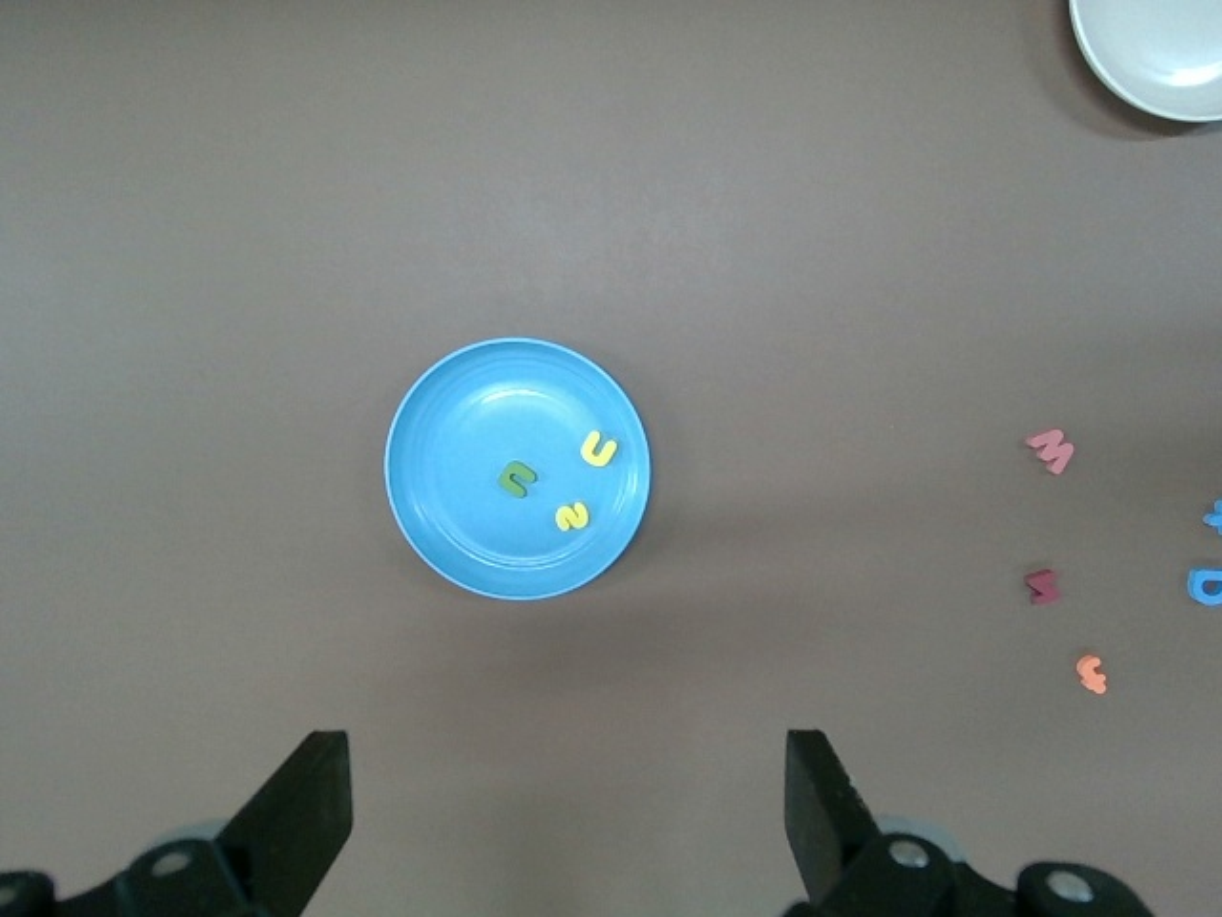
The blue plate — depth? -> 22.6 inches
Edge to edge, how wide is the blue plate? -> 7.7 inches
